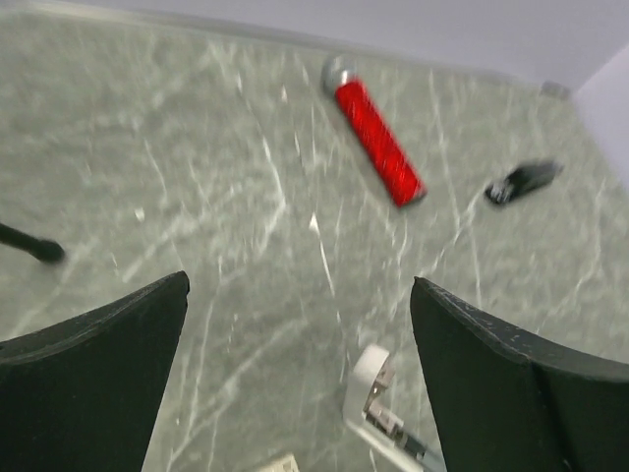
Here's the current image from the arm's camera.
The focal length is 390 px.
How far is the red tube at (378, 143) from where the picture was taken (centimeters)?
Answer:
48.0 cm
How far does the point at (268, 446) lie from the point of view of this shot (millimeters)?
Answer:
309 mm
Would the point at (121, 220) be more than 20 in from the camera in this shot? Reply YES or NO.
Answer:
NO
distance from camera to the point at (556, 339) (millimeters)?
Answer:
460 mm
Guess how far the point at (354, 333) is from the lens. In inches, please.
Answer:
15.0 in
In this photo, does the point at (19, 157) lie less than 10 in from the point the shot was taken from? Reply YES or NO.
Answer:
NO
